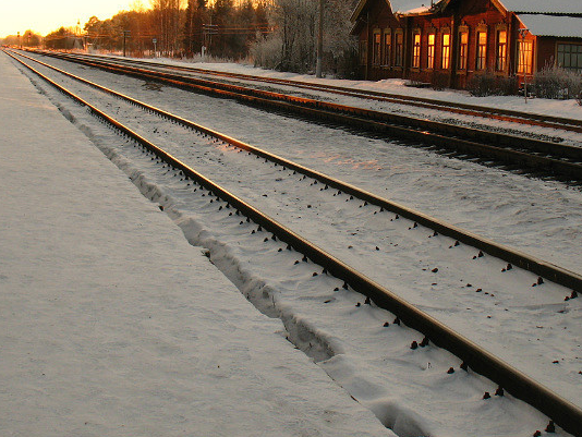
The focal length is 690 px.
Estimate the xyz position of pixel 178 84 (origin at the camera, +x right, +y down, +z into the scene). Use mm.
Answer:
(-5300, -6341, 32040)

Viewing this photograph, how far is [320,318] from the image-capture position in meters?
4.90

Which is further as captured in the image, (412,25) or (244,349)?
(412,25)

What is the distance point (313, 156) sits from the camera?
477 inches

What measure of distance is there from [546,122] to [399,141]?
16.6 feet

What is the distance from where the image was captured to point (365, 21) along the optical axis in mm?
43371

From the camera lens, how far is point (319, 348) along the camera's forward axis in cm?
453

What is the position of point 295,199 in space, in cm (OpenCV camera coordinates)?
(7, -24, 869)

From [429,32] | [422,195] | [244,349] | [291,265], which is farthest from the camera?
[429,32]

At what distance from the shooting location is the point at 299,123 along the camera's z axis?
17062mm

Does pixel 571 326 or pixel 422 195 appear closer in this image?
pixel 571 326

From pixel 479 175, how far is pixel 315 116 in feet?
29.0

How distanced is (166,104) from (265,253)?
16.8 m

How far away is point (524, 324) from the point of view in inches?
190

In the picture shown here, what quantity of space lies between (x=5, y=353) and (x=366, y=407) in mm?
2132

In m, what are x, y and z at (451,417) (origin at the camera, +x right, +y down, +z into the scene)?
(0.83, 1.02, 3.61)

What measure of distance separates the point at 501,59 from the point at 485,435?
2956 centimetres

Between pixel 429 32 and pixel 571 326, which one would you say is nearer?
pixel 571 326

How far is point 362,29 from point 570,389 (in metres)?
42.7

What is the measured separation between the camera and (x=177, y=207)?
8.32m

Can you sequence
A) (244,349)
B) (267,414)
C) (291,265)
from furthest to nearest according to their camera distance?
(291,265)
(244,349)
(267,414)

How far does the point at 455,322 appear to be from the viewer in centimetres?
480

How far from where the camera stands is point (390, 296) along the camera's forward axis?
4.92 m
